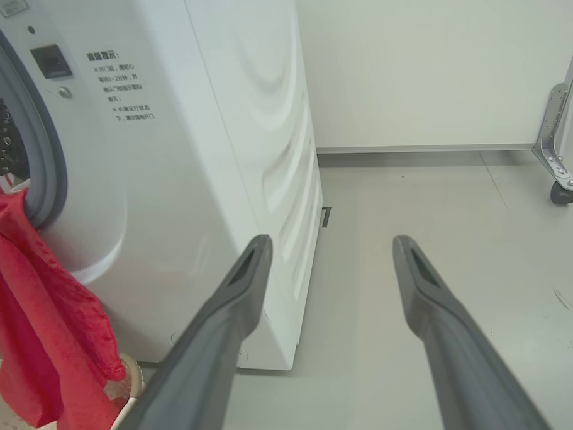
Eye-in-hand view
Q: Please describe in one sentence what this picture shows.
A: The picture shows a robotic gripper's two grey fingers in front of a pale floor, with a white front-loading washing machine on the left from which red fabric hangs, and a metal leg with a black wheel on the right.
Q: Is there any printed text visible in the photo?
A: Yes, there is printed text visible in the photo.
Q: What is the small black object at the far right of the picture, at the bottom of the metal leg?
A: It is a castor wheel.
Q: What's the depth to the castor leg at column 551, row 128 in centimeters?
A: 72.1 centimeters
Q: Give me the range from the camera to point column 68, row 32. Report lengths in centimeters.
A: 20.4 centimeters
